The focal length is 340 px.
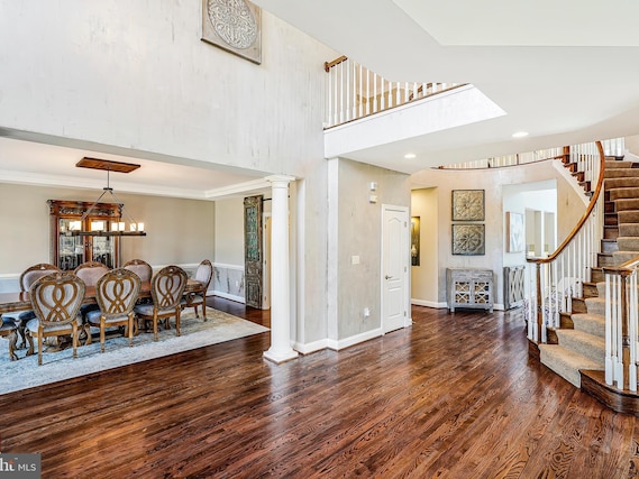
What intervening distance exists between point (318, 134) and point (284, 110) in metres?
0.59

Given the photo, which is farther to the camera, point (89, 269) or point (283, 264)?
point (89, 269)

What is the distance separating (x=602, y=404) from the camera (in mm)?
3008

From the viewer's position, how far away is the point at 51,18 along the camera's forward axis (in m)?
2.57

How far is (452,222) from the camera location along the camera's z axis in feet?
23.6

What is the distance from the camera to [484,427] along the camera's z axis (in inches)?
105

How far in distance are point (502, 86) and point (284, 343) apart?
11.3 ft

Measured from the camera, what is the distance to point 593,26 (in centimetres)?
172

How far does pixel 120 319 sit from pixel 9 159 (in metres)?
2.83

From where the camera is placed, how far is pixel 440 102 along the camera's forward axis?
3360 millimetres

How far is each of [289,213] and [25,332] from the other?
3800 mm

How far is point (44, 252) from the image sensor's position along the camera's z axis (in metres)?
6.52

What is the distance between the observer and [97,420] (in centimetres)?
283

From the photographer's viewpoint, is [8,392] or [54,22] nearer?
[54,22]

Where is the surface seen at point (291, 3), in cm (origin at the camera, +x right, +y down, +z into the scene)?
(-12, -102, 148)

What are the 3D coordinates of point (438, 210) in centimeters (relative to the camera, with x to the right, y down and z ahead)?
(252, -62, 723)

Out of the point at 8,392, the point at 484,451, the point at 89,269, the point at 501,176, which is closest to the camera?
the point at 484,451

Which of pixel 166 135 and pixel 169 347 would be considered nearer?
pixel 166 135

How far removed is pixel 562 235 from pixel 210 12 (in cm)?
661

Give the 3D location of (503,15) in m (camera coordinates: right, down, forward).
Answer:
(0.91, -1.11, 1.68)

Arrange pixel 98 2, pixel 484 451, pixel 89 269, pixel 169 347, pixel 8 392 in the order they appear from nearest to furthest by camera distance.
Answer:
pixel 484 451
pixel 98 2
pixel 8 392
pixel 169 347
pixel 89 269

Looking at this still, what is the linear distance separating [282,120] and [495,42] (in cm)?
277

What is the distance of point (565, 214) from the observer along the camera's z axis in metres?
6.19
